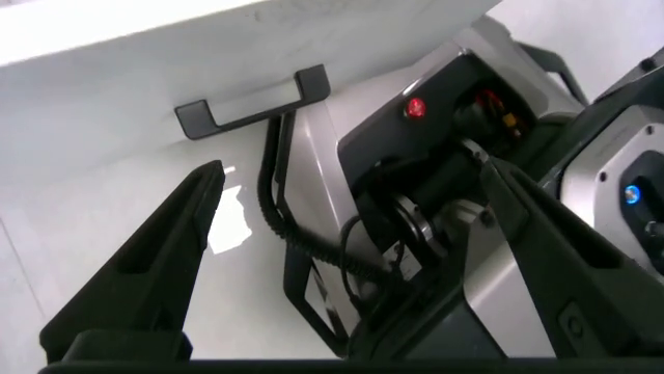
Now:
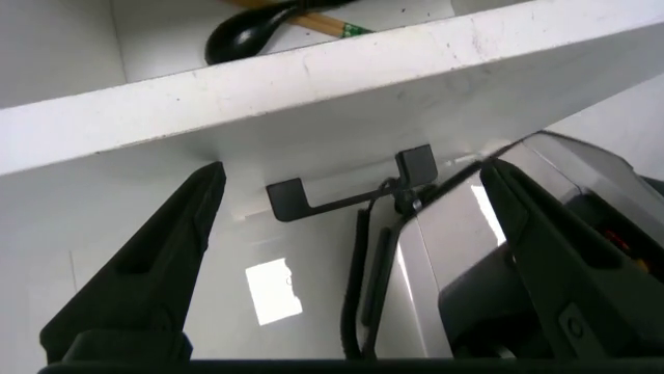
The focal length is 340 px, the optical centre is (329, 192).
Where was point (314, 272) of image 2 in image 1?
[237, 156]
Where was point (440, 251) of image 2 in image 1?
[339, 109]
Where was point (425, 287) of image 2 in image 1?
[326, 140]
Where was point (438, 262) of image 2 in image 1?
[337, 118]
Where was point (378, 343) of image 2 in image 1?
[289, 195]
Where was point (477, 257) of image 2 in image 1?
[373, 113]
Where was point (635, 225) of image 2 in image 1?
[506, 83]
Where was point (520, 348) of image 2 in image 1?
[414, 196]
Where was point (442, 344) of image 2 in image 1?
[343, 189]
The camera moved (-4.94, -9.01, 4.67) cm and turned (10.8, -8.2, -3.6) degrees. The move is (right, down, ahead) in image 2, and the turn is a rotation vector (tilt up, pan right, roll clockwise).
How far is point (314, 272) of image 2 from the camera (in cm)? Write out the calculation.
In image 1: (237, 156)
Lens distortion: small
Without the rotation = (237, 156) rotated by (-10.8, 8.2, 3.6) degrees = (288, 216)
Shift in y = 216 - 272 = -56 px
Pixels from centre = 216 - 192 = 24 px
Depth = (focal length · move down - pixels from centre · move ahead) / shift = (340 · (-9.01) - 24 · 4.67) / (-56) = (-3063.4 - 112.08) / (-56) = -3175.48 / (-56) = 56.7 cm
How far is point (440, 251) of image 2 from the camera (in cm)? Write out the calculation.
In image 1: (339, 109)
Lens distortion: small
Without the rotation = (339, 109) rotated by (-10.8, 8.2, 3.6) degrees = (391, 176)
Shift in y = 176 - 251 = -75 px
Pixels from centre = 176 - 192 = -16 px
Depth = (focal length · move down - pixels from centre · move ahead) / shift = (340 · (-9.01) - (-16) · 4.67) / (-75) = (-3063.4 - (-74.72)) / (-75) = -2988.68 / (-75) = 39.8 cm
